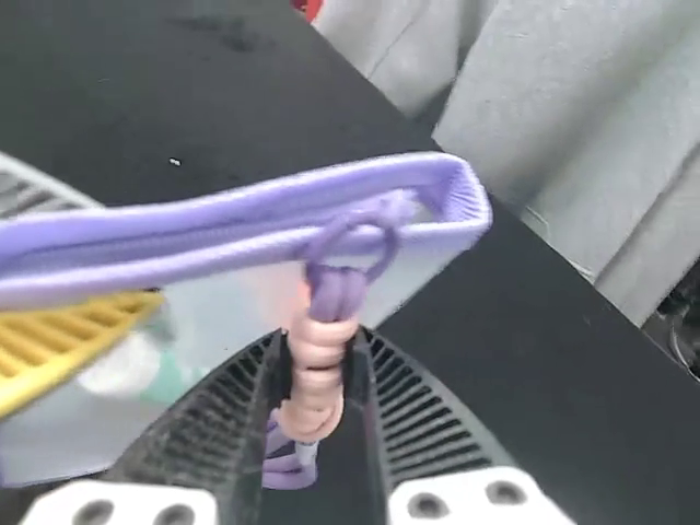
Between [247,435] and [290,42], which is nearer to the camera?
[247,435]

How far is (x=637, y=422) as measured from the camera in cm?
35.9

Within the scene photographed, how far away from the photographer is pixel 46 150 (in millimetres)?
378

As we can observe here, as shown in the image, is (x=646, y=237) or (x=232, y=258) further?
(x=646, y=237)

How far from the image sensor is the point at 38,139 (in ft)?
1.255

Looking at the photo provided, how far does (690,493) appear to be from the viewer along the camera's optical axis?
335 millimetres

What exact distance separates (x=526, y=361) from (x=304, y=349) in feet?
0.958

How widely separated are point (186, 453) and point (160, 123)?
15.57 inches

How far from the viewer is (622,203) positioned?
551 mm

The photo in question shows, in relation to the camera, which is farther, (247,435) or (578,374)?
(578,374)

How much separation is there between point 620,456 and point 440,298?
0.529 ft

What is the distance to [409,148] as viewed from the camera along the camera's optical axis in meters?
0.489

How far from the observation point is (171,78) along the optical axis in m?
0.466

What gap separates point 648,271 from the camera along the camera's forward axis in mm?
593

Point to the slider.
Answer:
[392,206]

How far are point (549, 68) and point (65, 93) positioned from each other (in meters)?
0.485

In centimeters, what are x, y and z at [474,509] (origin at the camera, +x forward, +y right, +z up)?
(7.5, 2.0, -3.8)

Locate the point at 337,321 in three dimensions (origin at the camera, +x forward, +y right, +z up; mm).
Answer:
(126, -2, -16)
